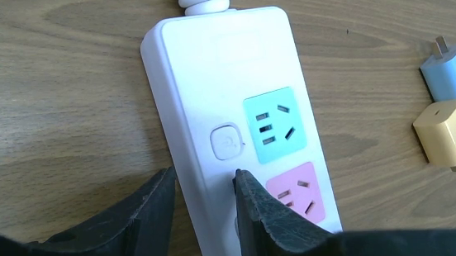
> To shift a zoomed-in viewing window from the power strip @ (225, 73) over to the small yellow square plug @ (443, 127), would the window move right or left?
right
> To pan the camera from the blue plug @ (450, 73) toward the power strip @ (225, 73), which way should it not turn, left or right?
right
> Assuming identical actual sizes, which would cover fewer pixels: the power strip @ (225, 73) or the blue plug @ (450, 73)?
the blue plug
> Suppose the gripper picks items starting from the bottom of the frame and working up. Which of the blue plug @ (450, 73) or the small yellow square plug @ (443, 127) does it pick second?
the blue plug
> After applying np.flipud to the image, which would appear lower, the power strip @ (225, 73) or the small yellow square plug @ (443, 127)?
the power strip
